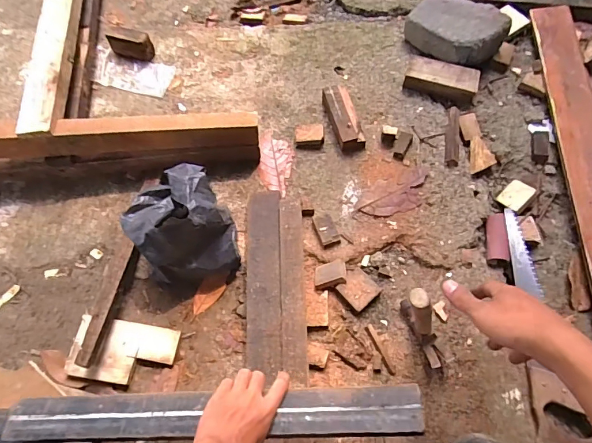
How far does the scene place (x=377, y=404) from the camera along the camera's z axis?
19.66 inches

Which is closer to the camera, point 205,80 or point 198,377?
point 198,377

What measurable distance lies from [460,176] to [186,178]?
0.533 meters

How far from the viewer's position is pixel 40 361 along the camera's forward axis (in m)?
0.719

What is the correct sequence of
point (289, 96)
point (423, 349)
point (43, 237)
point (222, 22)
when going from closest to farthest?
point (423, 349) < point (43, 237) < point (289, 96) < point (222, 22)

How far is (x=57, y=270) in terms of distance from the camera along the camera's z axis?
783 millimetres

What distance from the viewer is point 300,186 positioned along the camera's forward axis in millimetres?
829

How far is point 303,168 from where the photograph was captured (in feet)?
2.774

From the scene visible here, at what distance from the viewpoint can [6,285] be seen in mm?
782

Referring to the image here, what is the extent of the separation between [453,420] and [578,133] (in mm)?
596

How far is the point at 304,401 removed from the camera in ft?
1.684

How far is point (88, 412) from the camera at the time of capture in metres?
0.554

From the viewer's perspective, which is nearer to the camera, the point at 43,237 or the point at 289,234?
the point at 289,234

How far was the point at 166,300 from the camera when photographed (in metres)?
0.761

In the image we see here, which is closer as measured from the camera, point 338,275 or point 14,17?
point 338,275

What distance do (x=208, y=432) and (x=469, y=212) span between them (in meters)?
0.603

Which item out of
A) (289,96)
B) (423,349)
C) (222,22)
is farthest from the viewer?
(222,22)

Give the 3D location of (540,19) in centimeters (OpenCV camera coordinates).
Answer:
(55.7, -46.1, 92.1)

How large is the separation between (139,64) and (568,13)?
0.993 meters

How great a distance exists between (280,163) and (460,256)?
39.7cm

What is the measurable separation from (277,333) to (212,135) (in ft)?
1.286

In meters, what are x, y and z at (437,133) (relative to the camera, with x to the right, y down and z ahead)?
(0.300, -0.186, 0.858)

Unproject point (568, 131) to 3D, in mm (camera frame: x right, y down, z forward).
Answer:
(542, -180, 804)
